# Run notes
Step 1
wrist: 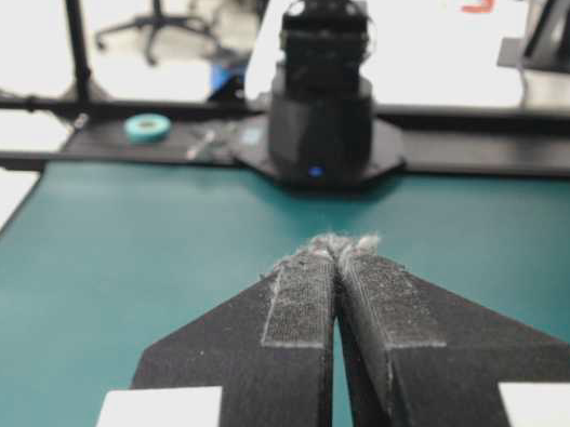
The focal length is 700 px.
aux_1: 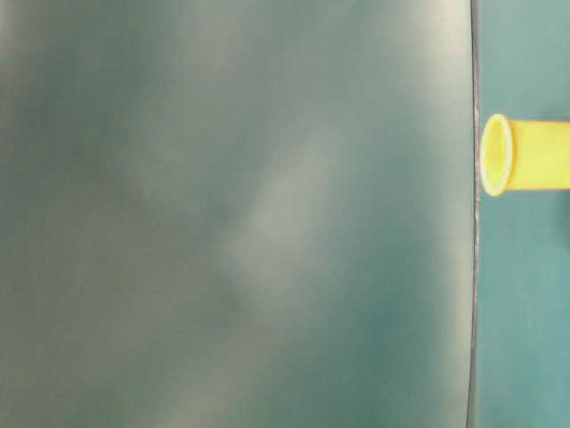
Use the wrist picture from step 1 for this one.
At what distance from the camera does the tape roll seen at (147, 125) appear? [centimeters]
87.4
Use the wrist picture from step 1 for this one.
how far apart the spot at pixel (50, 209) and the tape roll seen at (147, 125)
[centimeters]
20.1
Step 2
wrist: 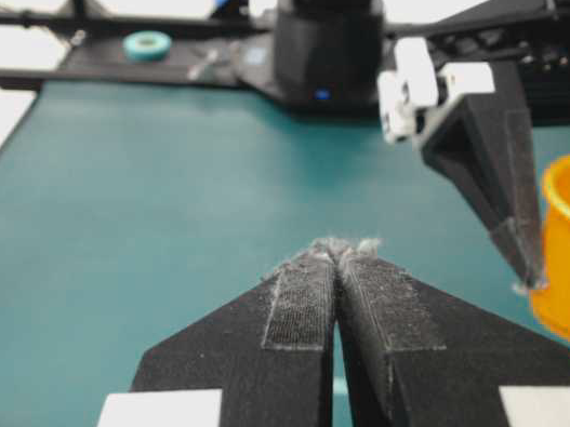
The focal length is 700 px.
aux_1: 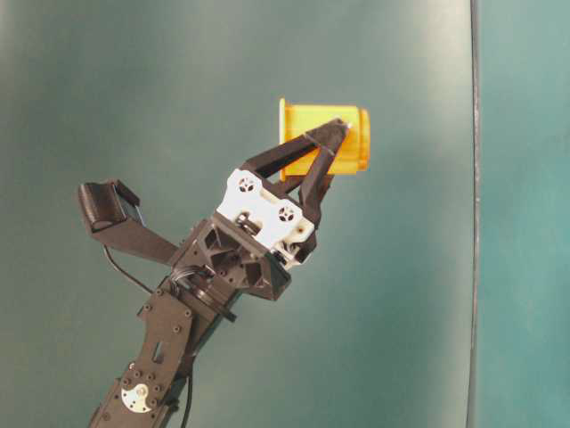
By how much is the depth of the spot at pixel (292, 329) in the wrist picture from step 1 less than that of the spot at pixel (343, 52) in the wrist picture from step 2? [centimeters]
62.9
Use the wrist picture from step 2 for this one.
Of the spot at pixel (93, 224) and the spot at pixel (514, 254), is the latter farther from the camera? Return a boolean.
false
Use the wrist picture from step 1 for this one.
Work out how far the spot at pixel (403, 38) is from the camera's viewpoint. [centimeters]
122.9
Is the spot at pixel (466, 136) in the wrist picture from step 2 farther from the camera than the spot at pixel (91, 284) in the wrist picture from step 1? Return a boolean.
false
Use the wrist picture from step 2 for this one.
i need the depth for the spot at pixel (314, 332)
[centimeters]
7.8
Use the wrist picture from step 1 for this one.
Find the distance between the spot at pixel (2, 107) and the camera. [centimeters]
92.9
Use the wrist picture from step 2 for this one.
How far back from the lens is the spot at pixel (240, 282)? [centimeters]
51.8
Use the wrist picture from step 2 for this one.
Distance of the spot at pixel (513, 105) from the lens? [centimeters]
27.6
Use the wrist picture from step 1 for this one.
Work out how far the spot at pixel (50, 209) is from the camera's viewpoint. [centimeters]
71.5
